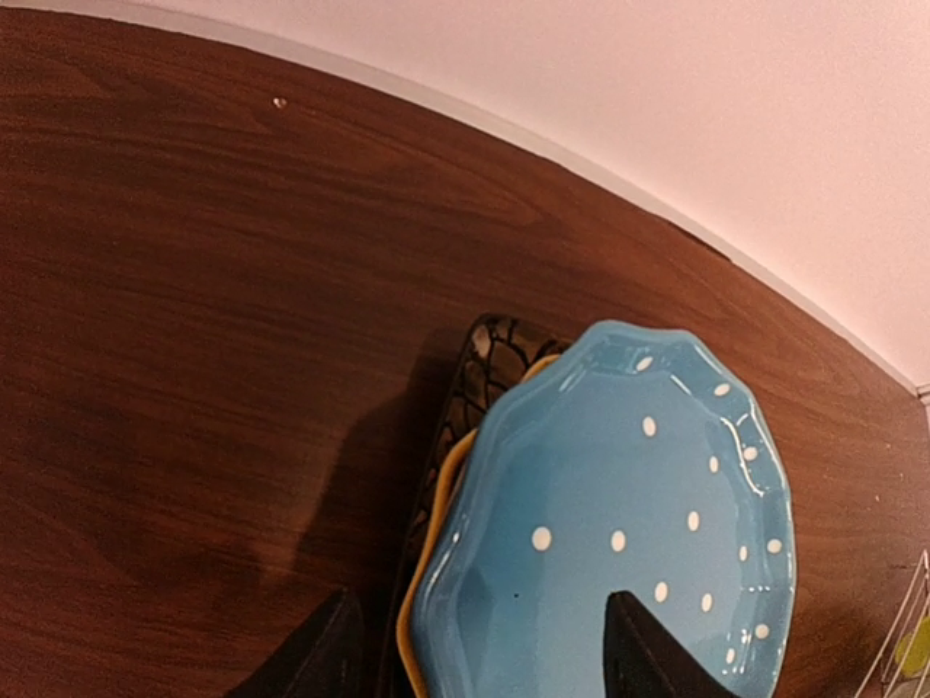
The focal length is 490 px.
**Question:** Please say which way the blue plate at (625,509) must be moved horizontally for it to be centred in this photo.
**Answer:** Left.

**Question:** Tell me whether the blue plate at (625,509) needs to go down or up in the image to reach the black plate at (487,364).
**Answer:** Up.

